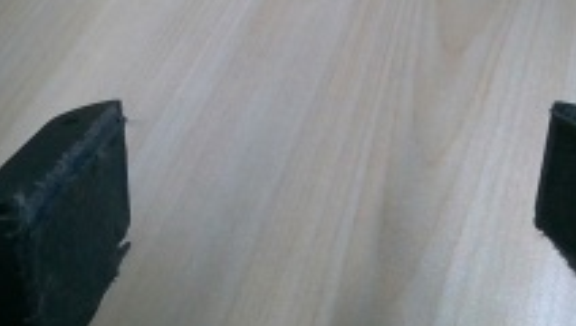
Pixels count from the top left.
Distance from the surface at x=493, y=74 to the surface at x=536, y=36?
Approx. 24 mm.

I want to know how far the surface at x=275, y=28 is from the camera.
Approx. 195 mm.

If I'm looking through this camera, how far away is the surface at x=498, y=292?
Approx. 152 mm.

